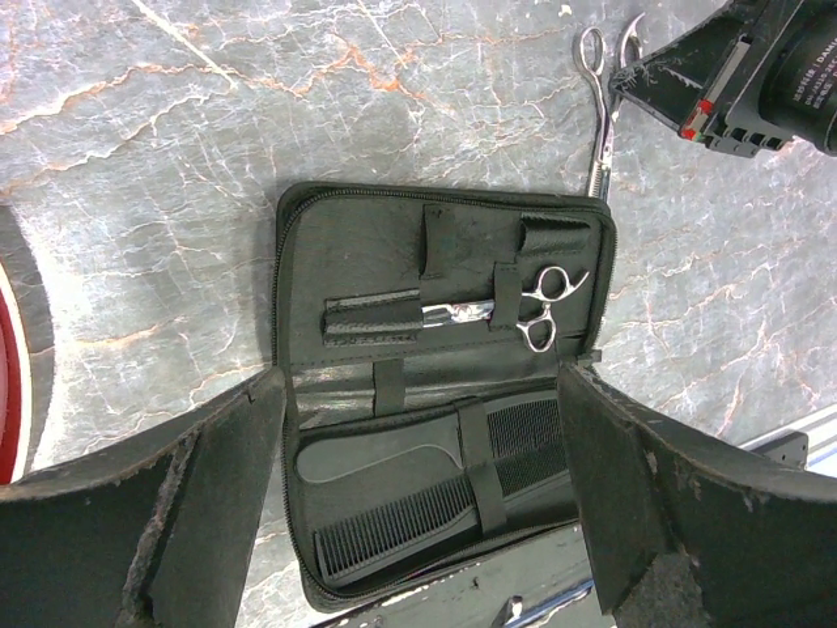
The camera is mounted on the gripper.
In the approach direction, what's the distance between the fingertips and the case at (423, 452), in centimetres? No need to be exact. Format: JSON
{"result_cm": 4}
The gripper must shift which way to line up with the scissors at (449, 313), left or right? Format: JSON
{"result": "right"}
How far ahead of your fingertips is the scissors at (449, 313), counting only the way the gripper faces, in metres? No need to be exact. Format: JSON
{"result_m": 0.11}
